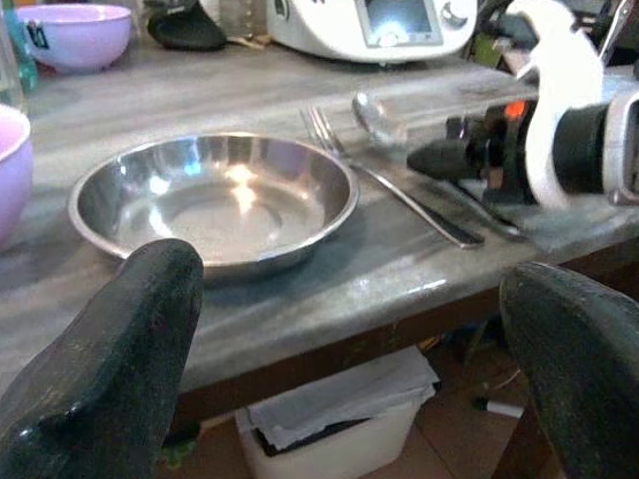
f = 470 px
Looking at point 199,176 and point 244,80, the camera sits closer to point 199,176.
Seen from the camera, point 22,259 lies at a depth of 24.1 centimetres.
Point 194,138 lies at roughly 30.8 centimetres from the camera.
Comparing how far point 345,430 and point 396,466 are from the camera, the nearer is point 345,430.
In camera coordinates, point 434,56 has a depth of 62.1 centimetres.
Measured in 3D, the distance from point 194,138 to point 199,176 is 2.7 centimetres.
